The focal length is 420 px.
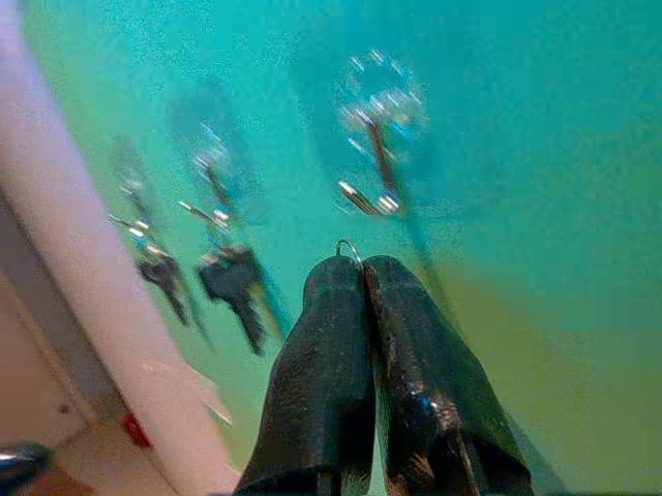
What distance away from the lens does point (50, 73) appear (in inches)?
11.42

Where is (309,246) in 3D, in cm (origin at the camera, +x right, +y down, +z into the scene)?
(-0.8, 0.1, 15.0)

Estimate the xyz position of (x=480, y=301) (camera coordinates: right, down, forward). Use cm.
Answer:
(4.0, 1.6, 11.1)

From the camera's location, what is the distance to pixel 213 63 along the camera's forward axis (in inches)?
5.74

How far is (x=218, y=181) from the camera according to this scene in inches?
6.91

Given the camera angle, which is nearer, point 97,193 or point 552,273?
point 552,273

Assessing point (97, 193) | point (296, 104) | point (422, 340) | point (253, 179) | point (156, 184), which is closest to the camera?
point (422, 340)

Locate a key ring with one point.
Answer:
(348, 248)

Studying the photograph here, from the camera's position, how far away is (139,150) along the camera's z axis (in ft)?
0.747

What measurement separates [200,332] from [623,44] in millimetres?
272

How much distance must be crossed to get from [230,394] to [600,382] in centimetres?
25.0

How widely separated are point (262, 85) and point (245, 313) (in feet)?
0.331

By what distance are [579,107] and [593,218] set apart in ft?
0.073

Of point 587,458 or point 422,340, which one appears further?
point 587,458

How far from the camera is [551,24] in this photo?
2.96 inches

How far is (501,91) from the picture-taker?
86mm

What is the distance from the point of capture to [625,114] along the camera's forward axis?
7.3cm

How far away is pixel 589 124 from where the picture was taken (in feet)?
0.254
